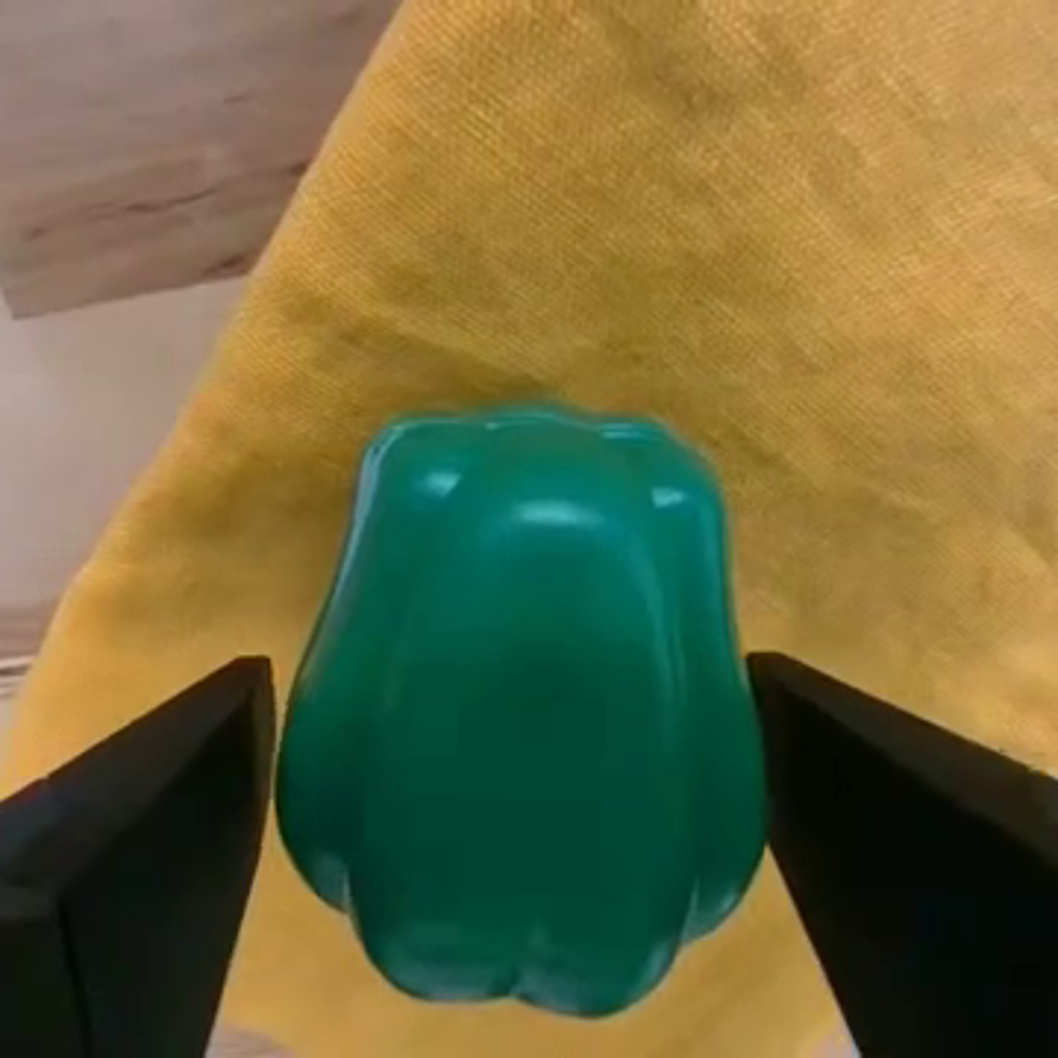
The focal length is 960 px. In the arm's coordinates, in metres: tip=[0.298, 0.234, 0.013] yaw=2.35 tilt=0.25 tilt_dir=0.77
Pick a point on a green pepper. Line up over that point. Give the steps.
Green pepper: pixel (518, 721)
Where the gripper would land: (519, 696)
Offset right in the image: about -0.003 m
Offset up in the image: about 0.020 m (measured parallel to the ground, though from here the point appears below the landing spot)
Image right, in the arm's axes = (cos(yaw), sin(yaw)) = (cos(2.35), sin(2.35)) = (-0.703, 0.711)
Image up, in the arm's axes = (-sin(yaw), cos(yaw)) = (-0.711, -0.703)
Move = offset right * image right + offset up * image up = -0.003 * (-0.703, 0.711) + 0.020 * (-0.711, -0.703) = (-0.012, -0.016) m
New position = tip + move = (0.298, 0.234) + (-0.012, -0.016) = (0.286, 0.218) m
Length of the move = sqrt((-0.012)^2 + (-0.016)^2) = 0.02000 m
Lined up before the move (within 0.02 m)? 0.02000 >= 0.02, so no
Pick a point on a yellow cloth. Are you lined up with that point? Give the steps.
Yellow cloth: pixel (941, 324)
Where the gripper would land: (519, 696)
Offset right in the image: about 0.039 m
Offset up in the image: about 0.042 m
Image right, in the arm's axes = (cos(yaw), sin(yaw)) = (cos(2.35), sin(2.35)) = (-0.703, 0.711)
Image up, in the arm's axes = (-sin(yaw), cos(yaw)) = (-0.711, -0.703)
Move = offset right * image right + offset up * image up = 0.039 * (-0.703, 0.711) + 0.042 * (-0.711, -0.703) = (-0.057, -0.002) m
New position = tip + move = (0.298, 0.234) + (-0.057, -0.002) = (0.241, 0.232) m
Length of the move = sqrt((-0.057)^2 + (-0.002)^2) = 0.057 m
Lined up (within 0.02 m)? 0.057 >= 0.02, so no
